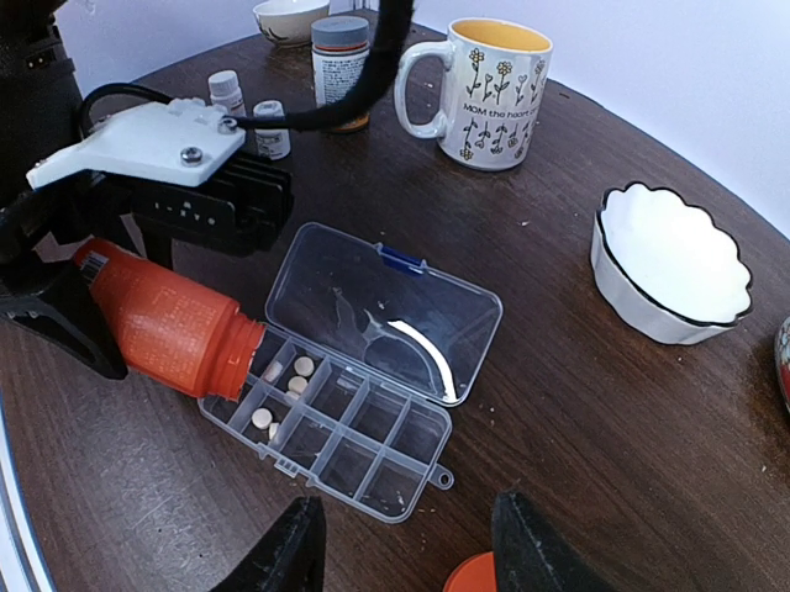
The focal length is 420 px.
The along-axis distance from the fingertips to the orange cap at (475, 574) works out to 3.9 centimeters.
Counting only the direction the gripper points, the white scalloped bowl at (670, 271) is ahead of the jaw tips by 20.9 centimeters.
The lateral shift required before the jaws line up with the flowered mug at (495, 61) is 6.7 centimeters right.
From the current fingertip position, the orange bottle at (182, 333) is reached by moving 9.8 centimeters left, 0.4 centimeters up and 8.2 centimeters forward.
For the fingertips to be even with the flowered mug at (495, 61), the arm must advance 25.4 centimeters.
The side-to-side move that centers the gripper on the white scalloped bowl at (670, 271) is 21.4 centimeters right.
